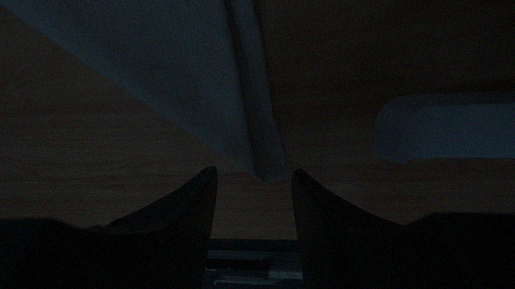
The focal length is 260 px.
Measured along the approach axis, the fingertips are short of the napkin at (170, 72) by 42 mm.
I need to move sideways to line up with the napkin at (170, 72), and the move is 47 mm left.
